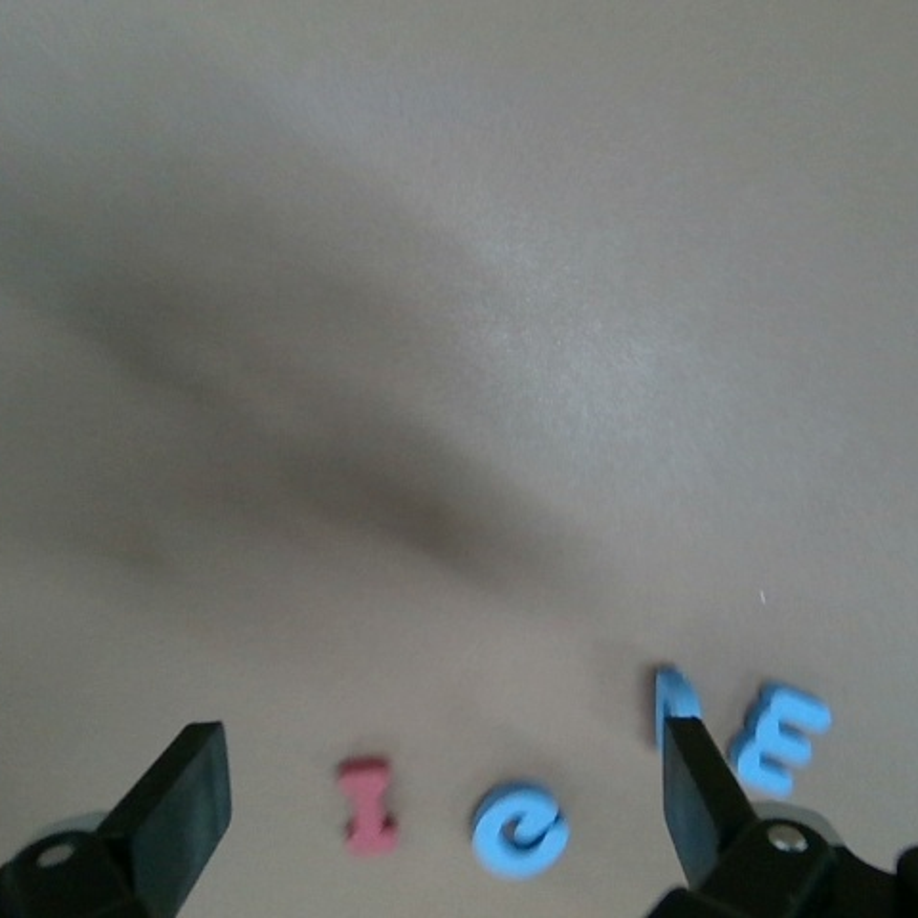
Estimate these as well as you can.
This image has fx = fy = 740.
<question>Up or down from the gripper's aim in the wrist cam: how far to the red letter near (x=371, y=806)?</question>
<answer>7.1 cm down</answer>
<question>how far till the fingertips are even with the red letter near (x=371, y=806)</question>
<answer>8.6 cm</answer>
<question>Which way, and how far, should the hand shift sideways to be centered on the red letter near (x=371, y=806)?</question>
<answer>3.2 cm left</answer>
